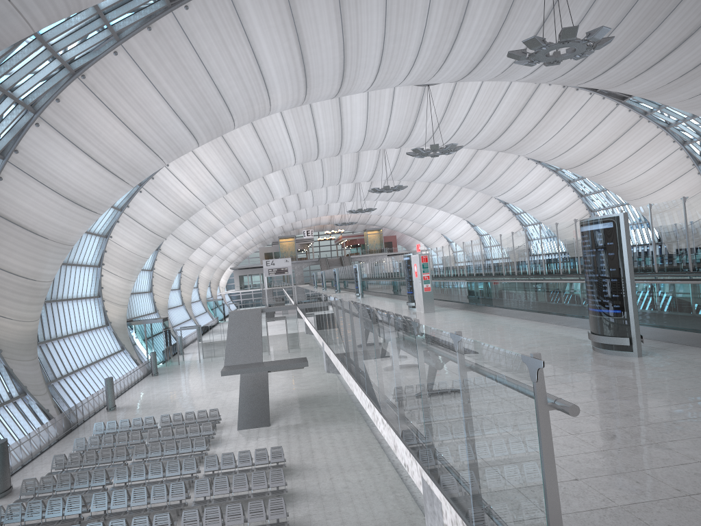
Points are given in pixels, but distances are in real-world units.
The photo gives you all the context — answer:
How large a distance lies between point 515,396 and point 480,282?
14798 millimetres

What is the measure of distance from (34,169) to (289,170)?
1504 inches

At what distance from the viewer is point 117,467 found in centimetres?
1969

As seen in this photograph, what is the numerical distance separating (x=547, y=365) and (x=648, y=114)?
44.5 meters

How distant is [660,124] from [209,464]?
4250 cm

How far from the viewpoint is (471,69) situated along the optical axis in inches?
1313

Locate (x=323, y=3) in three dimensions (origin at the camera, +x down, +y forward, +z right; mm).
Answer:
(-10927, 25534, -1137)

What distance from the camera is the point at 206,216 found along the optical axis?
208ft

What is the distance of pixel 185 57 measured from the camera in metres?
25.4

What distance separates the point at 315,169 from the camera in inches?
2516

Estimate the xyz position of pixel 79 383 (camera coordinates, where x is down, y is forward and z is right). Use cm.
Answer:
(703, 3550, -1583)

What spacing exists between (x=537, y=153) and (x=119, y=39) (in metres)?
38.9

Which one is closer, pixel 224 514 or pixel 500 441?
pixel 500 441

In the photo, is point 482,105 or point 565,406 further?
point 482,105

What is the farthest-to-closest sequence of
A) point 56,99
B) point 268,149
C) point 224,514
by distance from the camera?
point 268,149 > point 56,99 > point 224,514

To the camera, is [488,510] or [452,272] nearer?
[488,510]

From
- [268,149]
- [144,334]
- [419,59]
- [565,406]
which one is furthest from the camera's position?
[144,334]

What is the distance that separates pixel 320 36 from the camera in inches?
1069

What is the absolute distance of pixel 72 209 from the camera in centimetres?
2853

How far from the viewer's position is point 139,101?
2616 cm

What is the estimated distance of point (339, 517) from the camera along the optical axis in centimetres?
1608

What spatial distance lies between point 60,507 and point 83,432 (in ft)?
43.2

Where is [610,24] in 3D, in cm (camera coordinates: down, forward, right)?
(-1161, 2955, 1268)
